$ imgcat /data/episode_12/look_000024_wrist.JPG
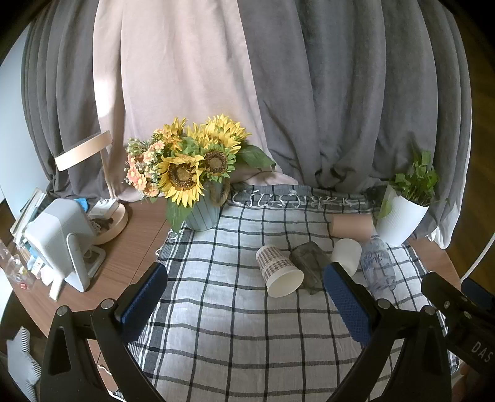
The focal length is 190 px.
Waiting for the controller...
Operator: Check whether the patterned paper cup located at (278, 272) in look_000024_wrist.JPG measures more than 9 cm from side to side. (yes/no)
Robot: no
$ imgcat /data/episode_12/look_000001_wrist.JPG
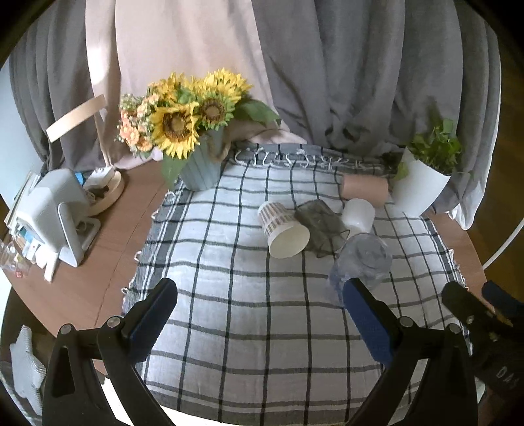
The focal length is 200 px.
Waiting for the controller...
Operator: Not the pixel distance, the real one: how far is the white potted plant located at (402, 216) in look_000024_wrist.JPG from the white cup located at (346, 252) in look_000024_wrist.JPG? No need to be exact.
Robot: It's about 20 cm.
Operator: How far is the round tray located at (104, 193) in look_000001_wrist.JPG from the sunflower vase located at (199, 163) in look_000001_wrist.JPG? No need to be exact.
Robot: Around 30 cm, point to point.
